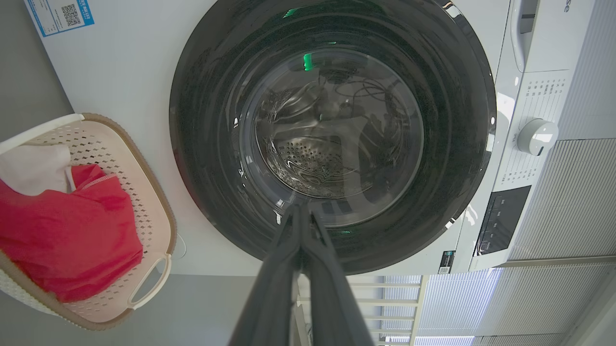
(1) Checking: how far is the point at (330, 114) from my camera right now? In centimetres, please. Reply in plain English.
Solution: Looking through the camera, the point at (330, 114) is about 37.4 centimetres away.
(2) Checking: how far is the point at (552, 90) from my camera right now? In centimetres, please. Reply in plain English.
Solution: Looking through the camera, the point at (552, 90) is about 30.5 centimetres away.
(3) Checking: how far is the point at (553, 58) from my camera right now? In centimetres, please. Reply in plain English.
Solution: Looking through the camera, the point at (553, 58) is about 28.9 centimetres away.
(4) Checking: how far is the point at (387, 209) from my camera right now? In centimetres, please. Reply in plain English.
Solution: Looking through the camera, the point at (387, 209) is about 38.5 centimetres away.
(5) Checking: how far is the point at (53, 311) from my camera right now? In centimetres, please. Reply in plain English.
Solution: Looking through the camera, the point at (53, 311) is about 26.3 centimetres away.
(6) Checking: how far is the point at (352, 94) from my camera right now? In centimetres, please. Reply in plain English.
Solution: Looking through the camera, the point at (352, 94) is about 35.2 centimetres away.
